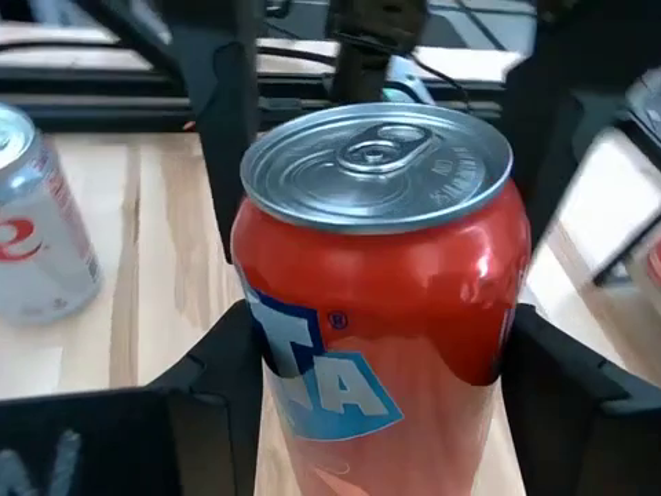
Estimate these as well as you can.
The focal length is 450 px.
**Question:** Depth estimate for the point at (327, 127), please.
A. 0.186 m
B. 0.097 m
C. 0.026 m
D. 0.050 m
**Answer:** B.

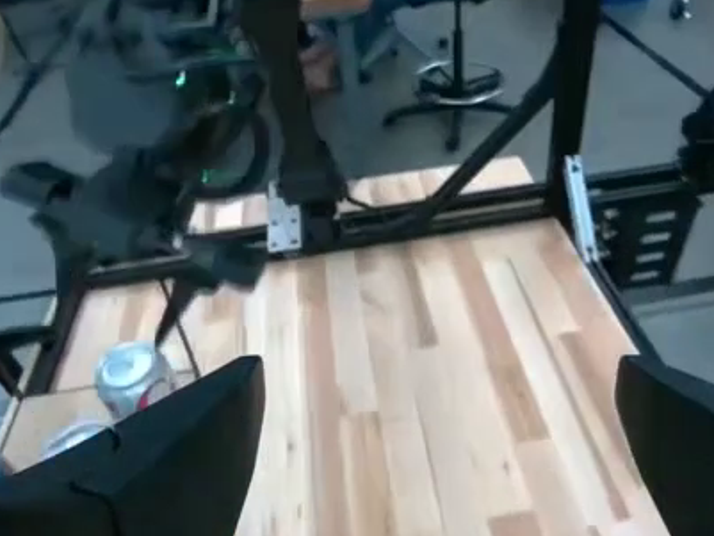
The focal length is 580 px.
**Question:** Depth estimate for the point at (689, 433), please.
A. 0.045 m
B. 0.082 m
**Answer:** B.

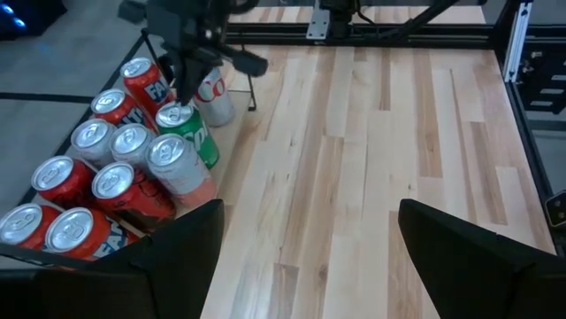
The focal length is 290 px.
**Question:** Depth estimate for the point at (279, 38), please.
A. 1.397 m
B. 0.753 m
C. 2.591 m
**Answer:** B.

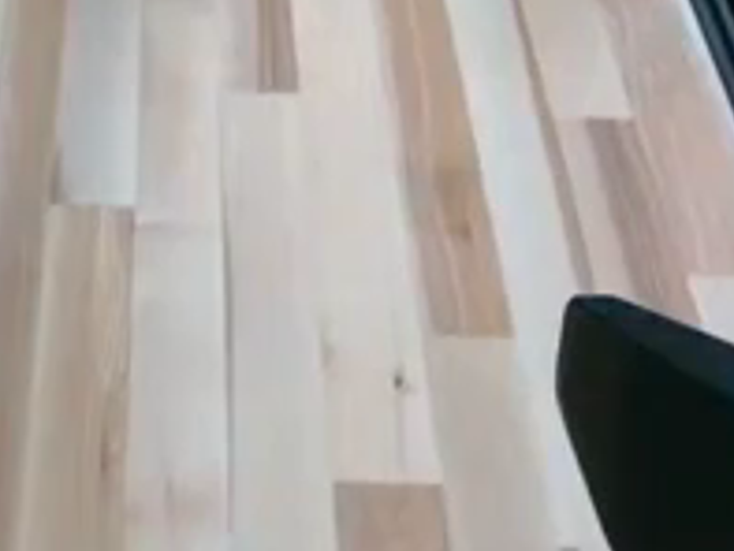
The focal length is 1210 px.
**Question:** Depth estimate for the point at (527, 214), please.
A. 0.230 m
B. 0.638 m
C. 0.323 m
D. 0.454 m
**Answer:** B.

